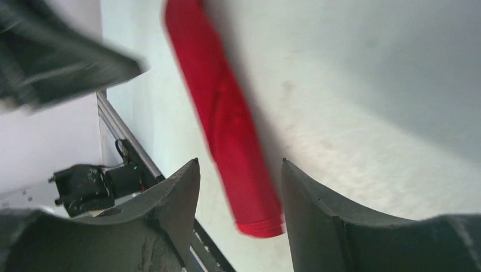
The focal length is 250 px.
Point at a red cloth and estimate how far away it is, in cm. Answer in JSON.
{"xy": [216, 93], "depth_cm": 24.1}
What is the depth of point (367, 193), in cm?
18.0
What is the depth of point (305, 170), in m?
0.217
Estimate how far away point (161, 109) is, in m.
0.403
